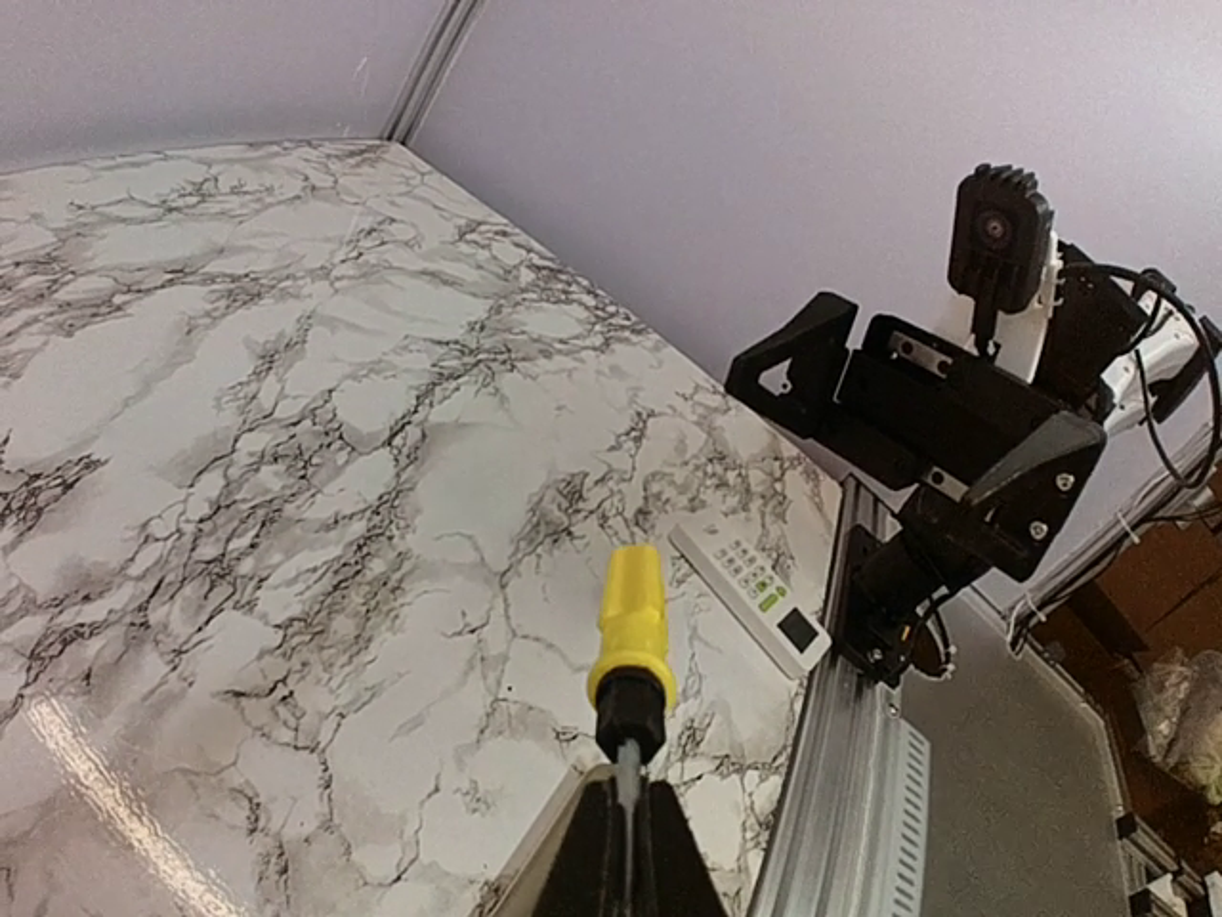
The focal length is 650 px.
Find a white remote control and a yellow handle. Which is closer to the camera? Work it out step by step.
White remote control: at (736, 572), depth ≈ 43.8 cm
Yellow handle: at (634, 635), depth ≈ 14.1 cm
Comparison: 14.1 < 43.8
Closer to the camera: yellow handle
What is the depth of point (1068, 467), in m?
0.186
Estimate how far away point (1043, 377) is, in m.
0.267
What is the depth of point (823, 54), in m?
0.554
